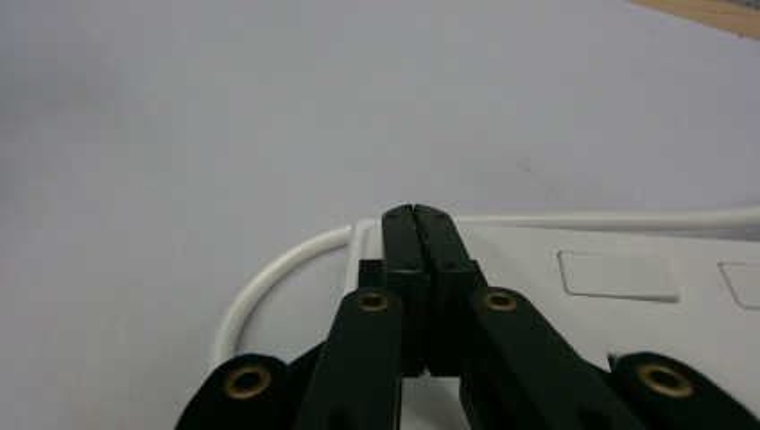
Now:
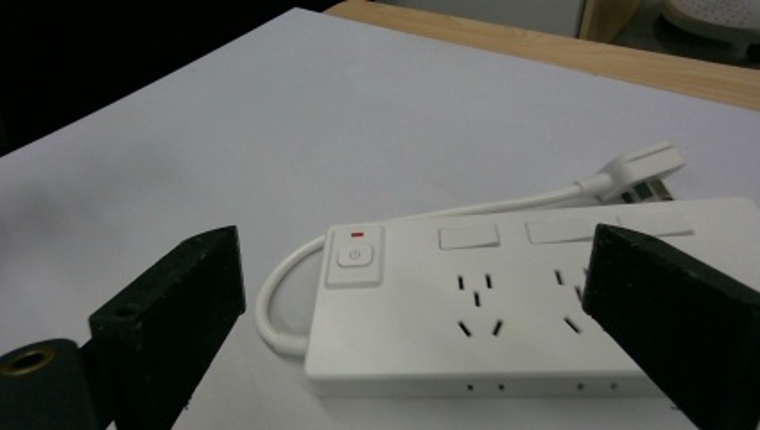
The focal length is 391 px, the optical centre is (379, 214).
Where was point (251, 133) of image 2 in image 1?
[239, 54]
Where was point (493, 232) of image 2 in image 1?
[663, 275]
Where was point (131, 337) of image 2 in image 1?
on the gripper
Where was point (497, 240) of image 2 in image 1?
[672, 291]
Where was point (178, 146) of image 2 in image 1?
[129, 58]
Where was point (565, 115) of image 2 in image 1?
[705, 88]
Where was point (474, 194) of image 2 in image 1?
[580, 190]
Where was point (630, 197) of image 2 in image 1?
out of view
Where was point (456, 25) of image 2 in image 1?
out of view
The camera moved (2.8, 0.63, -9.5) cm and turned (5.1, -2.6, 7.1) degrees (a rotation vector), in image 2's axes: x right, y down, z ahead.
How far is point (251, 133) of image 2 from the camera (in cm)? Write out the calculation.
In image 1: (239, 54)
Lens distortion: small
Corrected for the turn = (239, 54) rotated by (-5.1, 2.6, -7.1) degrees = (247, 112)
Shift in y = 112 − 133 = -21 px
Pixels from centre = 112 − 214 = -102 px
Depth = (focal length × move down − pixels from centre × move ahead) ÷ shift = (391 × 0.63 − (-102) × (-9.5)) ÷ (-21) = (246.33 − 969) ÷ (-21) = -722.67 ÷ (-21) = 34.4 cm
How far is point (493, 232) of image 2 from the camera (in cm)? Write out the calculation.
In image 1: (663, 275)
Lens distortion: small
Corrected for the turn = (663, 275) rotated by (-5.1, 2.6, -7.1) degrees = (703, 275)
Shift in x = 703 − 493 = 210 px
Pixels from centre = 703 − 379 = 324 px
Depth = (focal length × move right − pixels from centre × move ahead) ÷ shift = (391 × 2.8 − 324 × (-9.5)) ÷ 210 = (1094.8 − (-3078)) ÷ 210 = 4172.8 ÷ 210 = 19.9 cm
